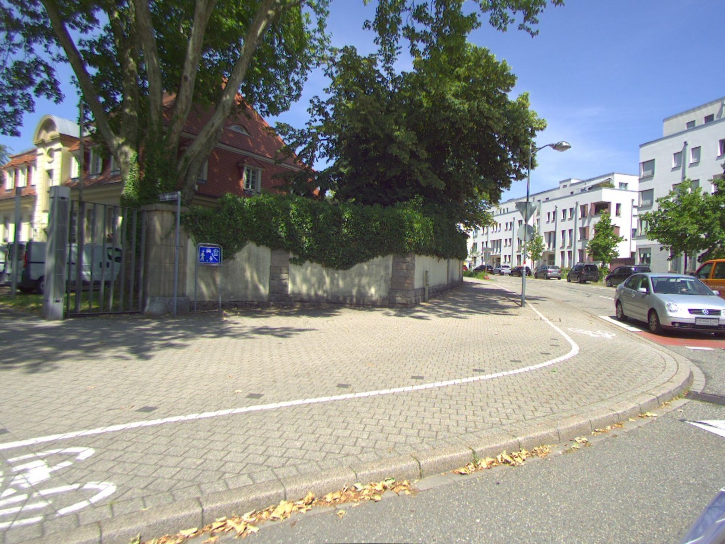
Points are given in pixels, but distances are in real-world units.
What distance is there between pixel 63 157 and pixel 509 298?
26290mm

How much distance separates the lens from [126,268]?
14.4 metres

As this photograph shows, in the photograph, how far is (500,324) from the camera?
36.9 feet

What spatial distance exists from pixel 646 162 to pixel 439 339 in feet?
155

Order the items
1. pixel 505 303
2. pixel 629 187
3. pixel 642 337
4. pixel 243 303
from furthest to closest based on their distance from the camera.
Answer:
pixel 629 187, pixel 505 303, pixel 243 303, pixel 642 337

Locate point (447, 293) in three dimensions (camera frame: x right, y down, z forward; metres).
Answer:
(3.56, 0.86, 18.74)

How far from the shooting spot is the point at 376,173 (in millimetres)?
18541

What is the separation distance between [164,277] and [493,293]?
1332 centimetres

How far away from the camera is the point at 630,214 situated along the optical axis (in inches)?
2200

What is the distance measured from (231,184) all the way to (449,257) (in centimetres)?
1404

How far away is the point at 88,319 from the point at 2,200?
27.8 metres

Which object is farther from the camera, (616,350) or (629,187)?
(629,187)

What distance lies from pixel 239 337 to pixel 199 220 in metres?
5.66

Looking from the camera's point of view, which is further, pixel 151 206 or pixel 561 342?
pixel 151 206

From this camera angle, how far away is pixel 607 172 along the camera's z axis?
192ft

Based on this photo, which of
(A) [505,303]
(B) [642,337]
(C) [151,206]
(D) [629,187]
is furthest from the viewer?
(D) [629,187]

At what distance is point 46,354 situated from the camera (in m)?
6.70

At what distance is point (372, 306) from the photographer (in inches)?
569

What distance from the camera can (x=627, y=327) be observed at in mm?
11600

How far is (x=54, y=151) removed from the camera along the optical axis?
26986mm

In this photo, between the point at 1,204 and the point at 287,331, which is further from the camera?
the point at 1,204

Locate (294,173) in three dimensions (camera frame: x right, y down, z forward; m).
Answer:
(-2.73, -3.84, 18.22)

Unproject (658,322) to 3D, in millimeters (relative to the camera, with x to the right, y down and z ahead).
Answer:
(7214, 1189, 10812)
